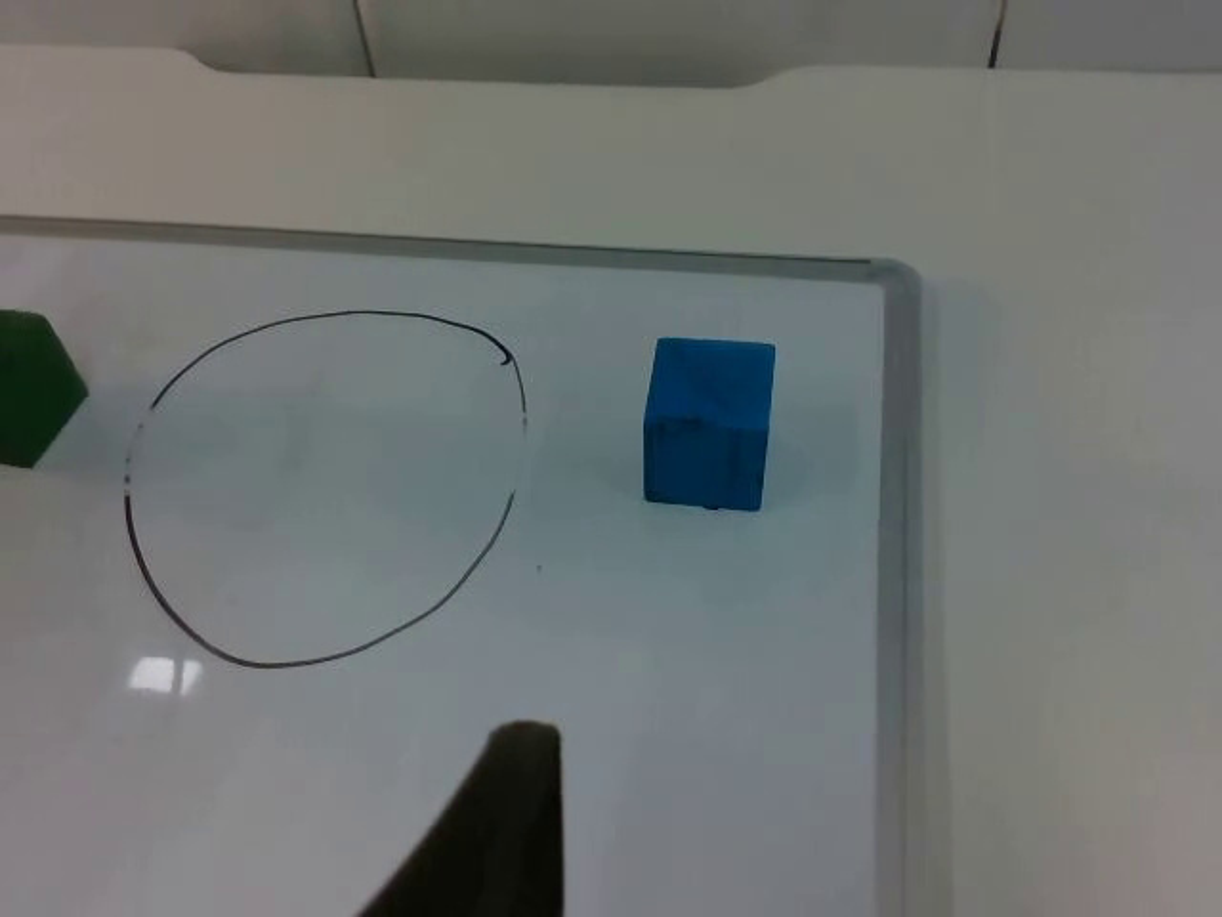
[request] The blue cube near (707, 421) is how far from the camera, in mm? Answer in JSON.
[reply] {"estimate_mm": 442}
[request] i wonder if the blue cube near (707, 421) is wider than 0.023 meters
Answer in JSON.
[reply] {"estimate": true}
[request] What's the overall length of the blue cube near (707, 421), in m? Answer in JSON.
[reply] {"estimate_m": 0.068}
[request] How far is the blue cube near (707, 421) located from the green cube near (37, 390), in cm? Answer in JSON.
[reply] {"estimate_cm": 30.2}
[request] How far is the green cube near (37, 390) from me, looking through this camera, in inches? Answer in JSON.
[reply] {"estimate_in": 20.5}
